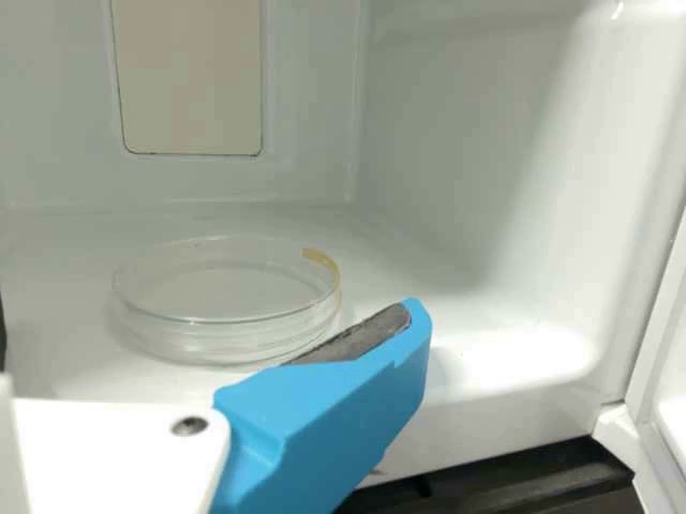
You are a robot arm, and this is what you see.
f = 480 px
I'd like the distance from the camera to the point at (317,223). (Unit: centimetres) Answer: The point at (317,223) is at a depth of 35.3 centimetres.
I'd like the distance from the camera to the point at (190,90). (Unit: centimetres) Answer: The point at (190,90) is at a depth of 36.0 centimetres.
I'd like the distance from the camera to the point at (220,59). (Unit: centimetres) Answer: The point at (220,59) is at a depth of 35.6 centimetres.
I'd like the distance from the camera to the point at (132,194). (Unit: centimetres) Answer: The point at (132,194) is at a depth of 37.9 centimetres.
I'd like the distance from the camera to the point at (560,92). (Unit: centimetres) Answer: The point at (560,92) is at a depth of 19.2 centimetres.
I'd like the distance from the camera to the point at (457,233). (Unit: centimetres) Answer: The point at (457,233) is at a depth of 26.8 centimetres.
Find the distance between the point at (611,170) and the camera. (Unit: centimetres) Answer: The estimated depth of the point at (611,170) from the camera is 16.8 centimetres.
